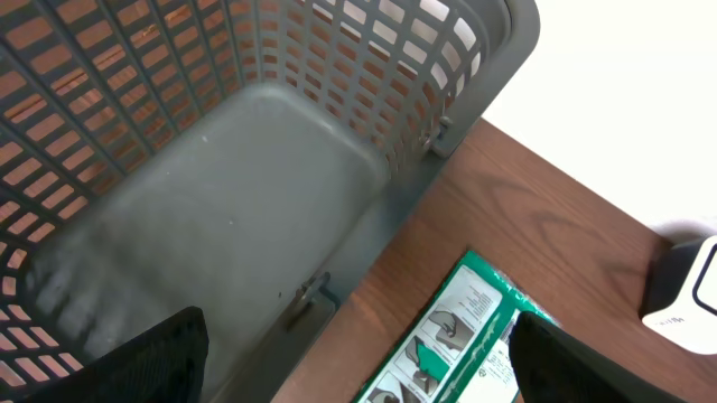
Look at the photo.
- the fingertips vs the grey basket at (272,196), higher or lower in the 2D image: lower
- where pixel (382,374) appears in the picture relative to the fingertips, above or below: below
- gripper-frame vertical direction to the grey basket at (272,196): down
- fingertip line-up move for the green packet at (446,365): right 9.2 centimetres and down 26.0 centimetres
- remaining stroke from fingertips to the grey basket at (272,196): 33.5 centimetres
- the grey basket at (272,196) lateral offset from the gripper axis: left 11.0 centimetres
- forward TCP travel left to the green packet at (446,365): 20.5 centimetres
